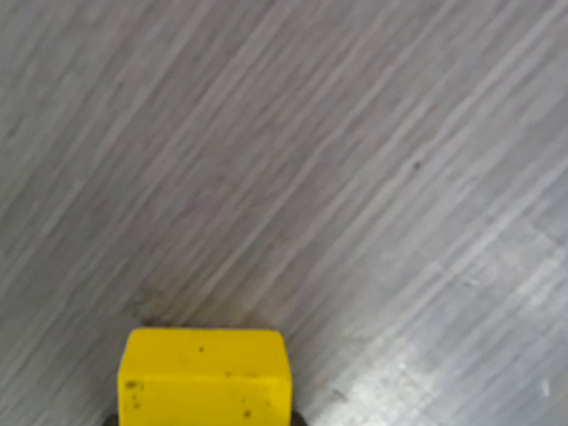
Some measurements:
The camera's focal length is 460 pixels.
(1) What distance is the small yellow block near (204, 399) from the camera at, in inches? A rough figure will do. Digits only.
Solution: 3
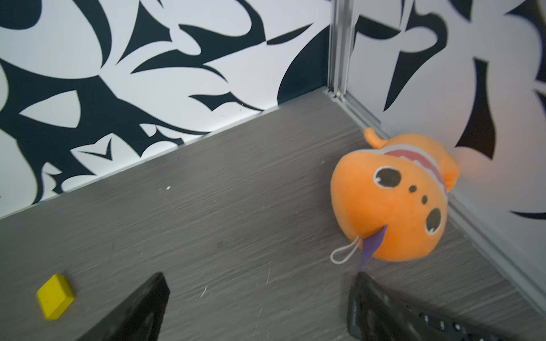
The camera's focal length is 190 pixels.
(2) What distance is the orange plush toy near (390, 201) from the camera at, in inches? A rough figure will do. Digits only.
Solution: 7
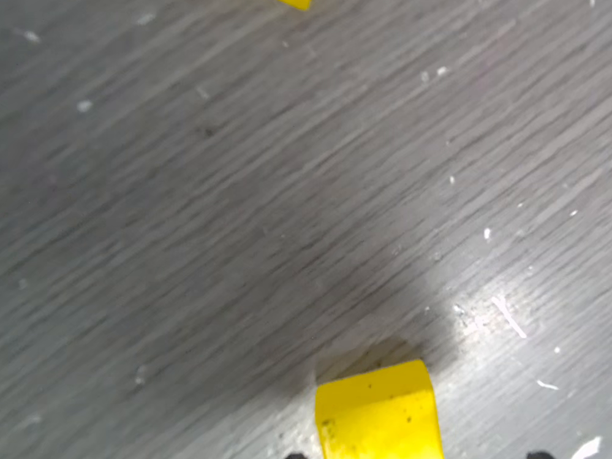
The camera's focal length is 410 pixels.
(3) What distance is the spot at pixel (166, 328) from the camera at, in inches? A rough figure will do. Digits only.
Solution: 4
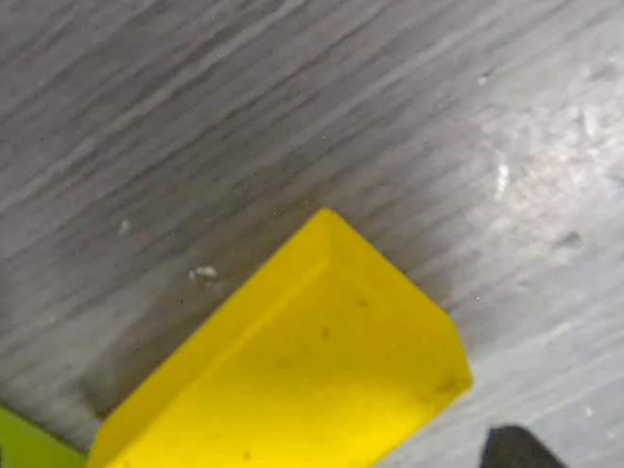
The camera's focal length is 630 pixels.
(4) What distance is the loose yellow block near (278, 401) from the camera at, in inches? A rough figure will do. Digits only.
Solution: 4
